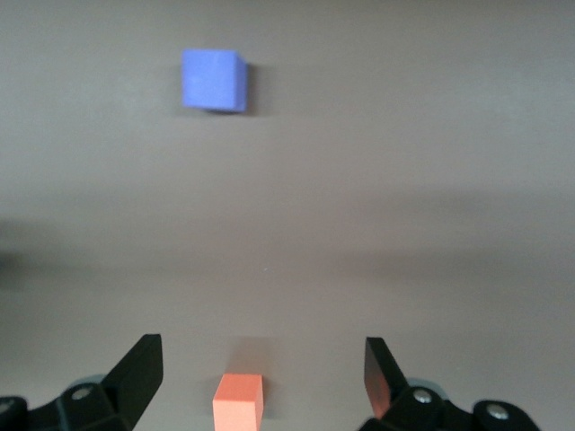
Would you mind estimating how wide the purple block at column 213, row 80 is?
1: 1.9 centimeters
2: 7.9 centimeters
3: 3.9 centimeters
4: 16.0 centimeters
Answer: 2
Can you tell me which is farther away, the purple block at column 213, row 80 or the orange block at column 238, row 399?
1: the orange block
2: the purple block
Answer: 1
